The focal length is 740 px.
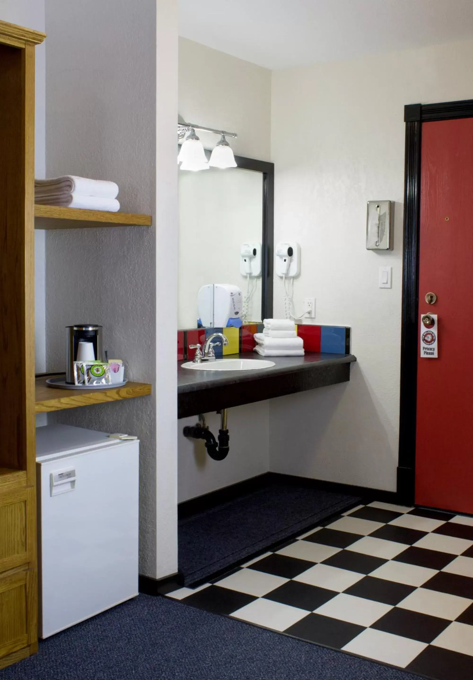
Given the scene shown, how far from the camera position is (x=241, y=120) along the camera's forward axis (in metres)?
3.99

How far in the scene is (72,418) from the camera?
9.68 feet

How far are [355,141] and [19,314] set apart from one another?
93.6 inches

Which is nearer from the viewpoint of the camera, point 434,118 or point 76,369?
point 76,369

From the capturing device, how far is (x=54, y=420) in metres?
3.00

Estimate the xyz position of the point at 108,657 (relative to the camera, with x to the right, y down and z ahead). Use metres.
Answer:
(-0.39, 0.98, 2.28)

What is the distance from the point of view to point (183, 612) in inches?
102

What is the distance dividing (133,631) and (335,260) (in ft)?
7.63

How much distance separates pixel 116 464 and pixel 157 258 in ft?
2.40

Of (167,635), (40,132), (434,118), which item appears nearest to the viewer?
(167,635)

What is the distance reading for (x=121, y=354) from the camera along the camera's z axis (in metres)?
2.77

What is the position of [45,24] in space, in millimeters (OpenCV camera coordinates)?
(-743, -1228, 2893)

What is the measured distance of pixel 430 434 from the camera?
12.7 feet

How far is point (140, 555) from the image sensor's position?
2.75 meters

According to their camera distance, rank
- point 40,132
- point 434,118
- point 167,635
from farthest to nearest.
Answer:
1. point 434,118
2. point 40,132
3. point 167,635

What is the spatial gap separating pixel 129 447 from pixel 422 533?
1.64 m

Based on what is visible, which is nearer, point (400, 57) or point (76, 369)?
point (76, 369)

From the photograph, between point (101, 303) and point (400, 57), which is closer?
point (101, 303)

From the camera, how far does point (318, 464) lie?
167 inches

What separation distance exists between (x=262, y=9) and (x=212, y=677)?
2633mm

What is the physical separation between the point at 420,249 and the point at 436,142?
1.76ft

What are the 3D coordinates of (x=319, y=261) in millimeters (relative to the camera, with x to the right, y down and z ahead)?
(462, -439, 4145)

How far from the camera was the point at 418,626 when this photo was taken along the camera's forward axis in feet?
8.32
